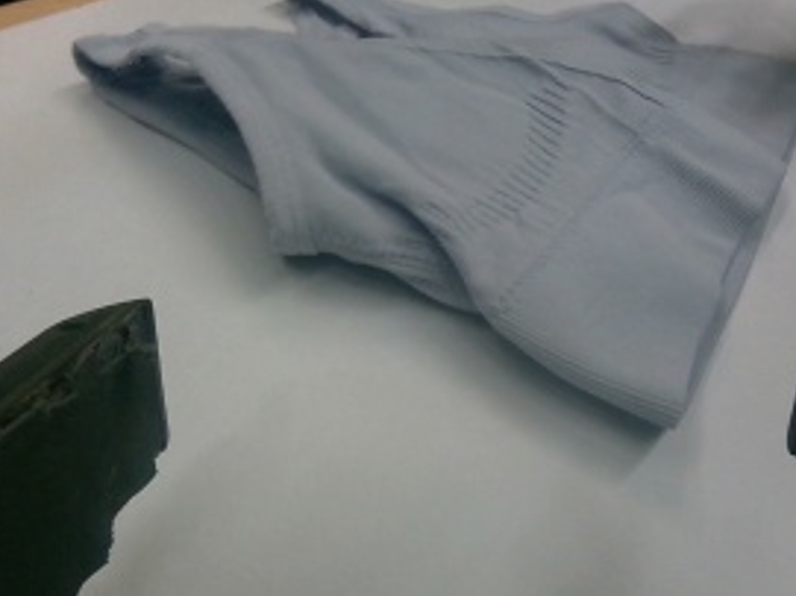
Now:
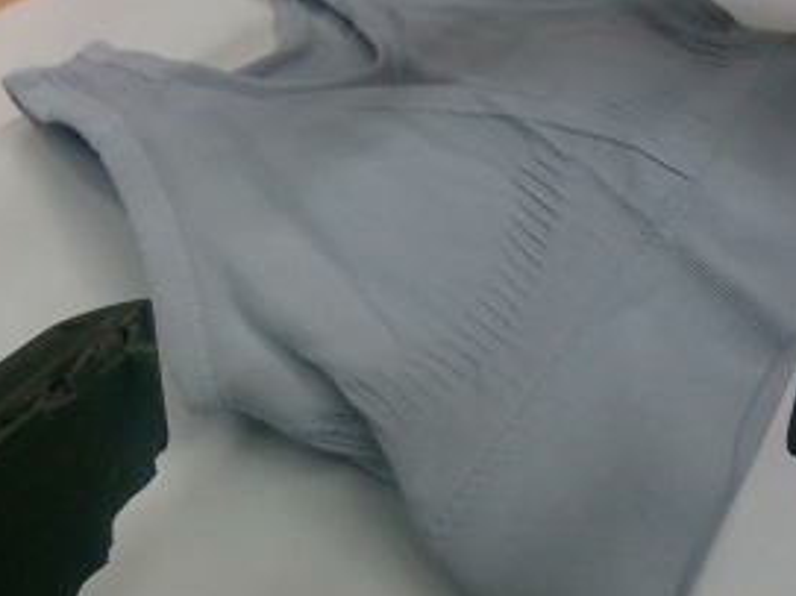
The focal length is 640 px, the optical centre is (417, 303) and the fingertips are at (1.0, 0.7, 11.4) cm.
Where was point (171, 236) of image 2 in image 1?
[261, 109]
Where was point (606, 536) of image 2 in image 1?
[634, 319]
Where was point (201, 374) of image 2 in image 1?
[293, 204]
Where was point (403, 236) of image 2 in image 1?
[446, 130]
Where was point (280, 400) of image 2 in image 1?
[359, 224]
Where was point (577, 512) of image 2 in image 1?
[608, 303]
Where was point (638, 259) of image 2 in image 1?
[630, 160]
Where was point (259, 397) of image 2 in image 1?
[342, 222]
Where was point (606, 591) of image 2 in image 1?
[640, 350]
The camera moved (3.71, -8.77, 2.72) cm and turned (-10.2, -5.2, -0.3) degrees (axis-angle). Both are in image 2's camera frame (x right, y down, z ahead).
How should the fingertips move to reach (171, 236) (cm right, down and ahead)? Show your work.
Same point in image 1: (261, 109)
Lens distortion: small
Corrected for the turn = (261, 109) rotated by (10.2, 5.2, 0.3) degrees = (314, -20)
Parallax in y = -20 - 236 = -256 px
Pixels from centre = -20 - 303 = -323 px
Depth = (focal length * move down - pixels from centre * move ahead) / parallax = (640 * (-8.77) - (-323) * 2.72) / (-256) = (-5612.8 - (-878.56)) / (-256) = -4734.24 / (-256) = 18.5 cm
Right of the camera = (x - centre x) * depth / focal length = (171 - 417) * 18.5 / 640 = -7.1 cm
Down from the camera = (y - centre y) * depth / focal length = (236 - 303) * 18.5 / 640 = -1.9 cm
From the fingertips = (right, down, depth) - fingertips = (-7.1, -1.9, 18.5) - (1.0, 0.7, 11.4) = (-8.1, -2.6, 7.1) cm
If I closed now, would that point be between the fingertips? no
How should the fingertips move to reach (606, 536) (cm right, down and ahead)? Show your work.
Same point in image 1: (634, 319)
Lens distortion: small
Corrected for the turn = (634, 319) rotated by (10.2, 5.2, 0.3) degrees = (704, 204)
Parallax in y = 204 - 536 = -332 px
Pixels from centre = 204 - 303 = -99 px
Depth = (focal length * move down - pixels from centre * move ahead) / parallax = (640 * (-8.77) - (-99) * 2.72) / (-332) = (-5612.8 - (-269.28)) / (-332) = -5343.52 / (-332) = 16.1 cm
Right of the camera = (x - centre x) * depth / focal length = (606 - 417) * 16.1 / 640 = 4.8 cm
Down from the camera = (y - centre y) * depth / focal length = (536 - 303) * 16.1 / 640 = 5.9 cm
From the fingertips = (right, down, depth) - fingertips = (4.8, 5.9, 16.1) - (1.0, 0.7, 11.4) = (3.8, 5.2, 4.7) cm
If I closed now, would that point be between the fingertips? no
